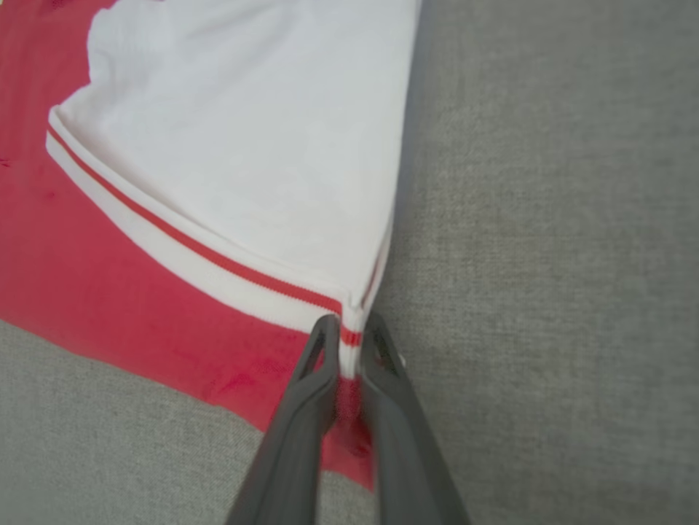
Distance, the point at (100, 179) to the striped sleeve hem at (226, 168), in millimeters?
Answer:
69
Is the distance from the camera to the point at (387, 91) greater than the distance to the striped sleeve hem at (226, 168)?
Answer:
No
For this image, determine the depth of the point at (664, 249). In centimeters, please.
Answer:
8.3
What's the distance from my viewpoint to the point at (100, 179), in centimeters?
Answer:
15.8
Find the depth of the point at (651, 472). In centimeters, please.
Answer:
8.1
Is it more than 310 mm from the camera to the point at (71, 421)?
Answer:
No
